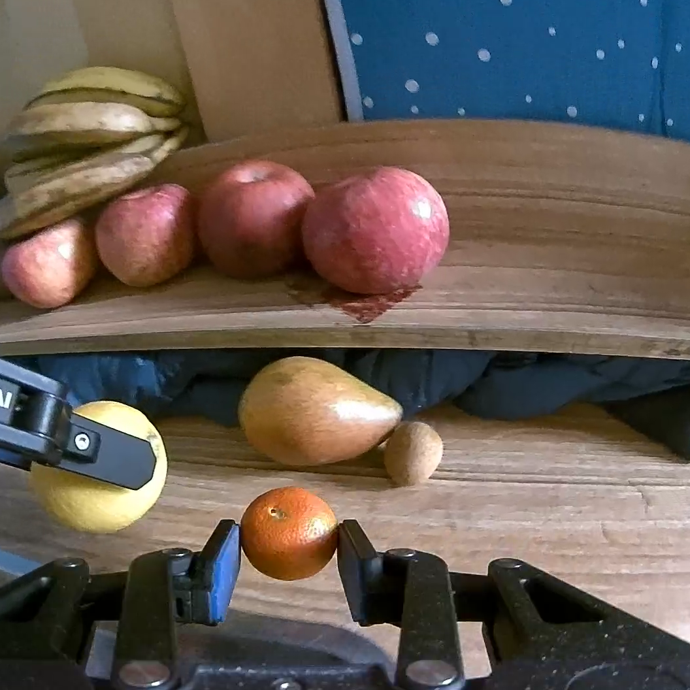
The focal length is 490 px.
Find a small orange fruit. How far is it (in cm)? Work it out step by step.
Location: (288, 529)
Edge pixels: (289, 487), (289, 579)
Apparent span = 579 - 487 = 92 px
Physical span ≈ 2.7 cm
Distance from the camera = focal length × physical span / apparent span = 490 × 2.7 / 92 = 14.4 cm
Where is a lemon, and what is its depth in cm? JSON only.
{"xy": [81, 502], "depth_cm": 16.7}
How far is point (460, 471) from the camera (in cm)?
22.1
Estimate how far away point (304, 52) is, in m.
0.221
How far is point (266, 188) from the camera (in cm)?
22.4
